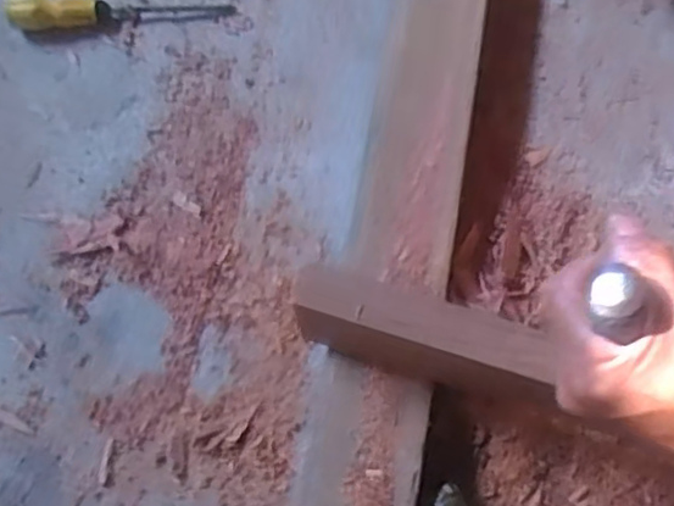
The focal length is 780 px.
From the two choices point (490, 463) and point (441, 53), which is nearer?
point (490, 463)

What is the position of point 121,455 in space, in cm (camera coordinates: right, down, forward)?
(-16.5, 15.5, 60.5)

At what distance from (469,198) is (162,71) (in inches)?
12.04

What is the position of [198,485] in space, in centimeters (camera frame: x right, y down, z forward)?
(-10.5, 17.5, 59.4)

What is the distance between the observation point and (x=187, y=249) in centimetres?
65.5

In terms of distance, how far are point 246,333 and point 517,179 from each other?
0.857ft

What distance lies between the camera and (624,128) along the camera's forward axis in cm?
68.2

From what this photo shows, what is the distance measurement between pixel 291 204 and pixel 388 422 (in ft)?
0.687

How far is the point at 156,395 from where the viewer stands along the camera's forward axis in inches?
24.36

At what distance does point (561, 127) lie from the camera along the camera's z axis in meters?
0.681

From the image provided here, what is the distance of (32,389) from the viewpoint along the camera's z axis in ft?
2.046

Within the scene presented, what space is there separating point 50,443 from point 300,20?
0.428 meters

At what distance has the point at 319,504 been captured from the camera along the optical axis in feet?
1.780

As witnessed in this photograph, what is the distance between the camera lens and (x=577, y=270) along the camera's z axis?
355 millimetres

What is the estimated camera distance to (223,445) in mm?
604

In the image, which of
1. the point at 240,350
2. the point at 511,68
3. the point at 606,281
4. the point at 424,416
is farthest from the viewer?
the point at 511,68

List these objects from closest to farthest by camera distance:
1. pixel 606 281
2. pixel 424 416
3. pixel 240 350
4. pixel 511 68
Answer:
pixel 606 281 → pixel 424 416 → pixel 240 350 → pixel 511 68

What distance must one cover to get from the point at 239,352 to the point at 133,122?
9.32 inches

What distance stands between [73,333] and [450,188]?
12.80 inches

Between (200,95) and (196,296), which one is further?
(200,95)

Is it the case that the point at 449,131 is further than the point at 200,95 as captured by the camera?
No

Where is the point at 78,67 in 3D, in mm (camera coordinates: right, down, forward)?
(-238, -171, 723)

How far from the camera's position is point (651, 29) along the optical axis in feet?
2.331
